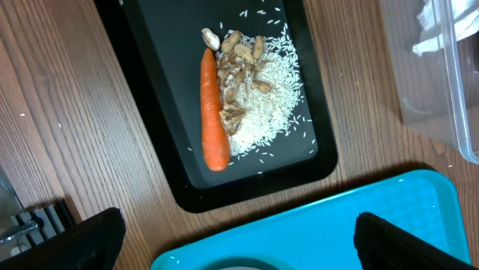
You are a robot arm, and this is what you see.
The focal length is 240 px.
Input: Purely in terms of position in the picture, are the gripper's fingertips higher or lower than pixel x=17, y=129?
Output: Lower
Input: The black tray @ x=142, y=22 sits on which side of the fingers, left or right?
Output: Left
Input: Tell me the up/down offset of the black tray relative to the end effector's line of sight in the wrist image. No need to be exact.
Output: 7 cm up
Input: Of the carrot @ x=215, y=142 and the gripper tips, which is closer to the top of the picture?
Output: The carrot @ x=215, y=142
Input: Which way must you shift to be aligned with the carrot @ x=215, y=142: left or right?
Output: Left
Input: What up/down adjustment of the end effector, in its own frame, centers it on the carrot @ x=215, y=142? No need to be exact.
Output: 5 cm down
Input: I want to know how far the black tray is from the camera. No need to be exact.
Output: Approx. 27 cm
